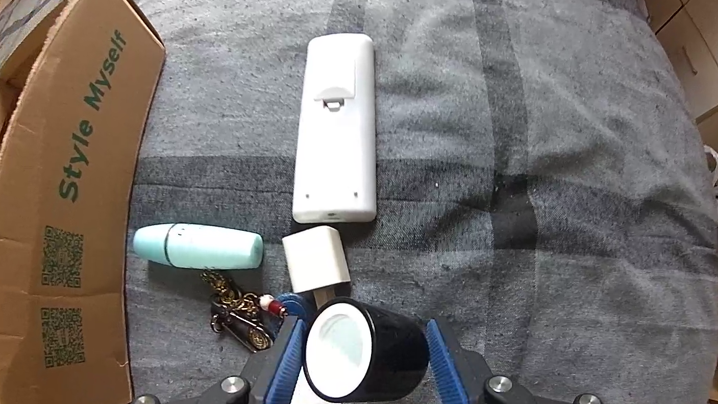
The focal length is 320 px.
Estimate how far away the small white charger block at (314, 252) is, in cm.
16.0
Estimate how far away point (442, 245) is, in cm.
16.5
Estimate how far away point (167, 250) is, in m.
0.156
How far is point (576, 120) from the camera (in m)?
0.174
